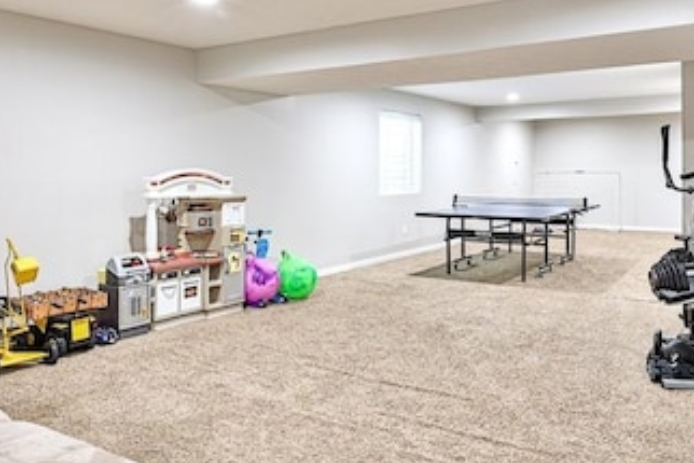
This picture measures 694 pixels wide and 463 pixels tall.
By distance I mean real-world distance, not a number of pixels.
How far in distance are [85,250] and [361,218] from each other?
3673 mm

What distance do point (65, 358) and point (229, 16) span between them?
102 inches

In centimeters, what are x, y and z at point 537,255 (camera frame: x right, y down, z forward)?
(274, 31, 844)

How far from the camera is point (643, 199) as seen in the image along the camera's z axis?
10959 millimetres

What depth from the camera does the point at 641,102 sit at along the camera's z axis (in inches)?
355

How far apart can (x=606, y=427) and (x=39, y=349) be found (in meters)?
3.46

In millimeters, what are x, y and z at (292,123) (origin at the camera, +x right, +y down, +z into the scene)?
(-597, -1225, 6632)

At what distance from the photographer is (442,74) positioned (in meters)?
4.85

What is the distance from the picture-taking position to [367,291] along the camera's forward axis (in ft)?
20.2

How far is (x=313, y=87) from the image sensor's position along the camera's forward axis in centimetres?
567

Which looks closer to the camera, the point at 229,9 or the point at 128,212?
the point at 229,9

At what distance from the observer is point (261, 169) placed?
6333 millimetres

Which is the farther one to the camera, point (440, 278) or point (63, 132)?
point (440, 278)

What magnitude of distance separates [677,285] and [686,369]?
0.48m

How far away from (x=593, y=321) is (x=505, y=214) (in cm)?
229

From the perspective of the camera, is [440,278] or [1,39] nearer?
[1,39]

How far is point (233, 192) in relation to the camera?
5943 mm

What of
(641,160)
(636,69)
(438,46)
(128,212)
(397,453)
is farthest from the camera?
(641,160)

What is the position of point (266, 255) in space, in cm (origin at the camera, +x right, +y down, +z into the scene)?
(-79, 21, 606)

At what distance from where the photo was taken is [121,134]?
5.02 m

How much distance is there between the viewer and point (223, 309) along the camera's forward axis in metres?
5.39

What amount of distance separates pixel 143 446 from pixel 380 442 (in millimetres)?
1050

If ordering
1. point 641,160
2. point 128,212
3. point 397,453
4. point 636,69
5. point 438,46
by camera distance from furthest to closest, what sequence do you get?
point 641,160
point 636,69
point 128,212
point 438,46
point 397,453
